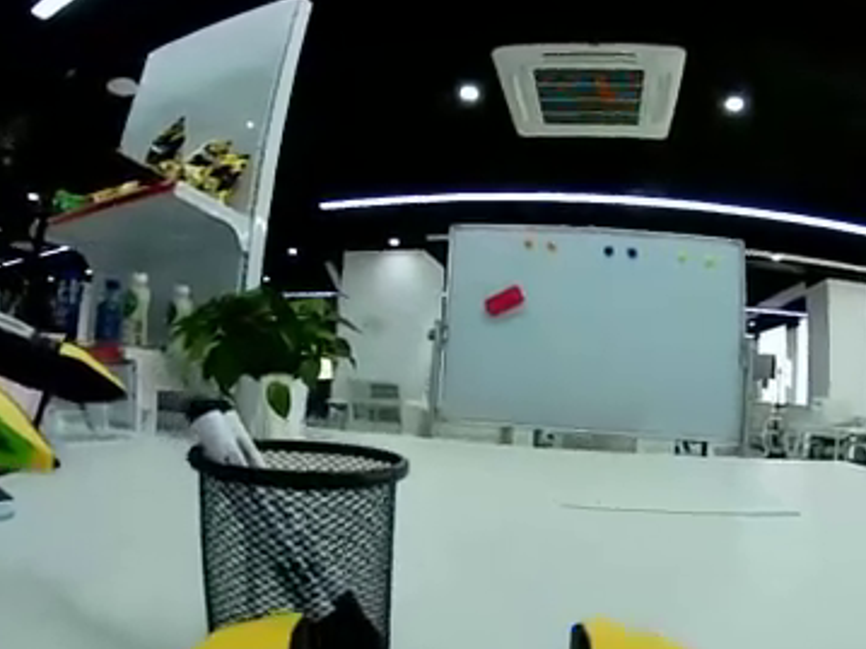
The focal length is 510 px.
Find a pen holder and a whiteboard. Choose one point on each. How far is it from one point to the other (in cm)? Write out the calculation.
Pen holder: pixel (297, 570), depth: about 15.7 cm
Whiteboard: pixel (592, 334), depth: about 137.7 cm
Offset across the image: about 49.7 cm
Depth offset = 137.7 - 15.7 = 122.0 cm
Straight-line distance = sqrt(offset across the image^2 + depth offset^2) = sqrt(49.7^2 + 122.0^2) = 131.7 cm
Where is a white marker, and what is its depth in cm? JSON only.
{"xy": [225, 437], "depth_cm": 18.3}
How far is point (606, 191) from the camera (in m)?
4.201
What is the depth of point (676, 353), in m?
1.318
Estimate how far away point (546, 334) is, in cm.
140.8
